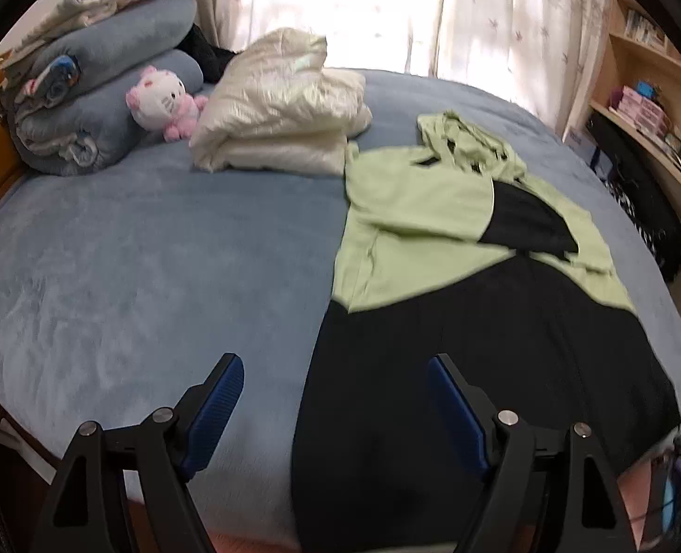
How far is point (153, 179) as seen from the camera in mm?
430

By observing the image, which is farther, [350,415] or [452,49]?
[452,49]

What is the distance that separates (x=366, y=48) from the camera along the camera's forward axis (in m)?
1.041

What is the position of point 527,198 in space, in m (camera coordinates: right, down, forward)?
(0.360, -0.152, 0.452)

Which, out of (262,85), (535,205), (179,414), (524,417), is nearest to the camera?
(179,414)

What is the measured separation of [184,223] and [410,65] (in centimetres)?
131.8

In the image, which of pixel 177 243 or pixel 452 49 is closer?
pixel 177 243

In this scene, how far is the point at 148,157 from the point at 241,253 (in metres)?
0.425

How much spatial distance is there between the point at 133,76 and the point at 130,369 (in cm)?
70.8

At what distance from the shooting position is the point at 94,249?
30.6cm

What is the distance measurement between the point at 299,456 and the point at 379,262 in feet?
0.699

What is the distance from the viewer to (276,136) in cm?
41.8

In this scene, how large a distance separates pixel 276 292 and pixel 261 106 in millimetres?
296

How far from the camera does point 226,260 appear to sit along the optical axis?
0.315 m

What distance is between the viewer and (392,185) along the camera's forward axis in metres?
0.433

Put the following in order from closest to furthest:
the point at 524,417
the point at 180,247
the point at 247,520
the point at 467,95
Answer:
the point at 247,520
the point at 524,417
the point at 180,247
the point at 467,95

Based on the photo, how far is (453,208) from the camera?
41.2cm

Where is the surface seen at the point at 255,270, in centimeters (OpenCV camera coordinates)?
(-9.5, -0.6, 30.9)

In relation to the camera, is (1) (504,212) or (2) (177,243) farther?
(1) (504,212)

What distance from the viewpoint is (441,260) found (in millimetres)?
336

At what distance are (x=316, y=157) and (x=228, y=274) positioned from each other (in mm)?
245

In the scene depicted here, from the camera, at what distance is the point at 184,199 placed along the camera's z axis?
392mm

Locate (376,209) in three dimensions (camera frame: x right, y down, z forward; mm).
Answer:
(48, -89, 373)
